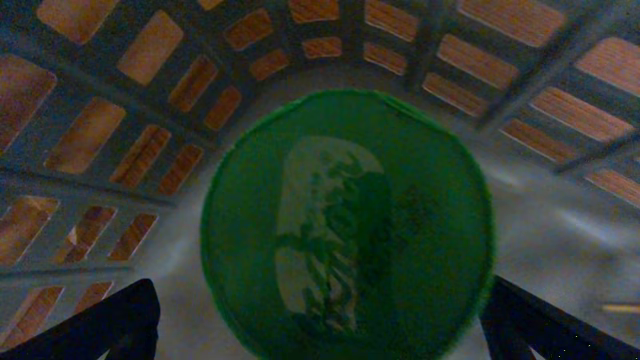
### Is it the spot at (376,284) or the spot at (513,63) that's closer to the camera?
The spot at (376,284).

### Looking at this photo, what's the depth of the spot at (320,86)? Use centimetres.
15.2 cm.

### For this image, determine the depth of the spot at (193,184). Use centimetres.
15.5 cm.

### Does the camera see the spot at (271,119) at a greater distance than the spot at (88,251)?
No.

